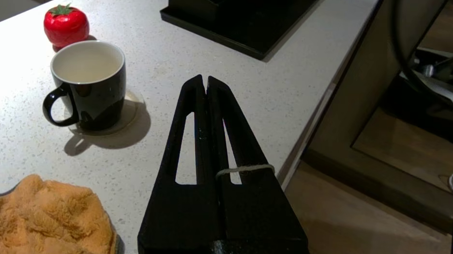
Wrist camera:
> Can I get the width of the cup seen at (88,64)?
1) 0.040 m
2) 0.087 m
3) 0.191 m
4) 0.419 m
2)
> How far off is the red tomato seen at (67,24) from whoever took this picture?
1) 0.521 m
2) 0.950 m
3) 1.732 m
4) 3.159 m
1)
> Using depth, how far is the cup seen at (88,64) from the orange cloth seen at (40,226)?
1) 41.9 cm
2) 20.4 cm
2)
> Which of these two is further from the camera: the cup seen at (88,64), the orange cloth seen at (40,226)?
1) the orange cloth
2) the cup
2)
